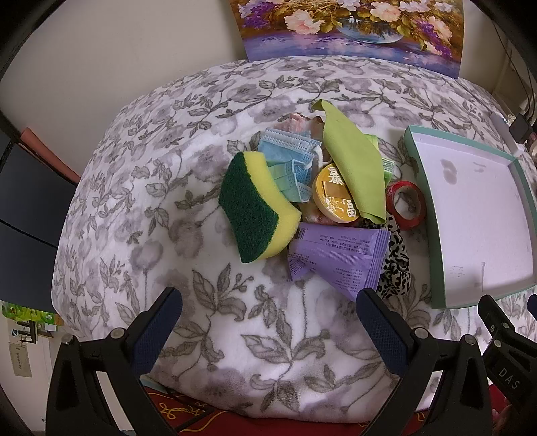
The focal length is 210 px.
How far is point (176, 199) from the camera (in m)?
0.273
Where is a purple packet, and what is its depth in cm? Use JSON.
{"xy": [347, 256], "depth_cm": 15.2}
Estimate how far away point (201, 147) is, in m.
0.297
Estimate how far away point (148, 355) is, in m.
0.064
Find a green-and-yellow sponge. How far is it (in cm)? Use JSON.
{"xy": [263, 220], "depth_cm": 16.6}
